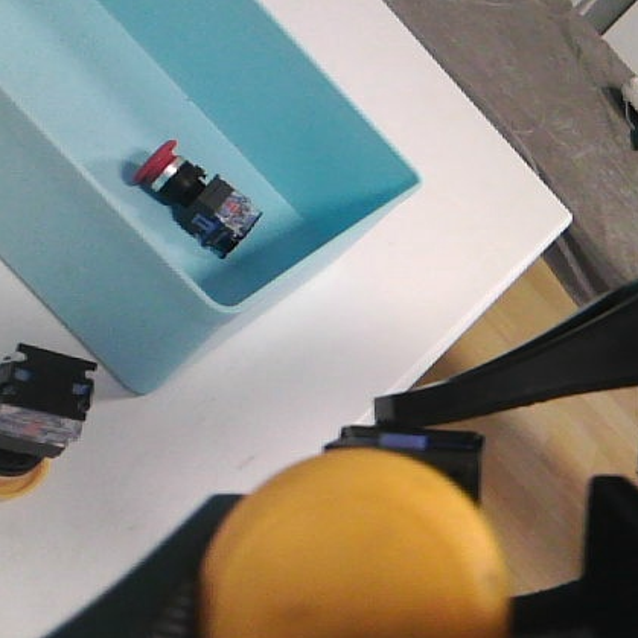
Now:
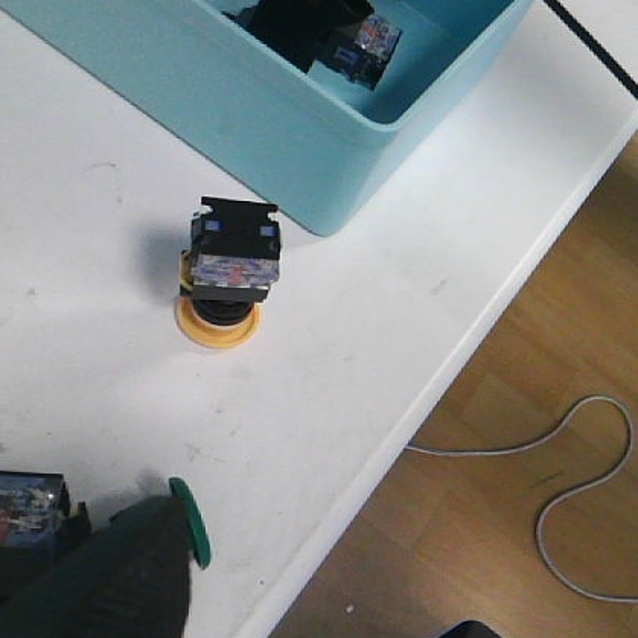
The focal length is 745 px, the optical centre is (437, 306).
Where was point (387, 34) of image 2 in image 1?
[247, 213]
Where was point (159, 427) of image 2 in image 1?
out of view
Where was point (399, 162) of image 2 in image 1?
[233, 333]
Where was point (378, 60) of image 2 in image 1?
[233, 234]
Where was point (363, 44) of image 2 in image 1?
[222, 218]
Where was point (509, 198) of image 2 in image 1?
[332, 384]
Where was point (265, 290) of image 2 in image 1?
[60, 447]
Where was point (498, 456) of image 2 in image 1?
hidden
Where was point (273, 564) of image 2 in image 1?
out of view
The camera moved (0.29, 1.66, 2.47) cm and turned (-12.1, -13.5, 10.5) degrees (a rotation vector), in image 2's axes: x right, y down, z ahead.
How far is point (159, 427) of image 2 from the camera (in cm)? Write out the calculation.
Same point in image 1: out of view, so can't triangulate
Depth by eye ~ 32.8 cm
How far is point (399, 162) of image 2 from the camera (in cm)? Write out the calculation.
Same point in image 1: (233, 333)
Lens distortion: small
Corrected for the turn = (233, 333) rotated by (12.1, 13.5, -10.5) degrees = (406, 197)
Disparity in y = 197 - 162 = 35 px
Pixels from centre = 197 - 306 = -109 px
Depth = (focal length * move down - pixels from centre * move ahead) / disparity = (745 * 1.66 - (-109) * 2.47) / 35 = (1236.7 - (-269.23)) / 35 = 1505.93 / 35 = 43.0 cm
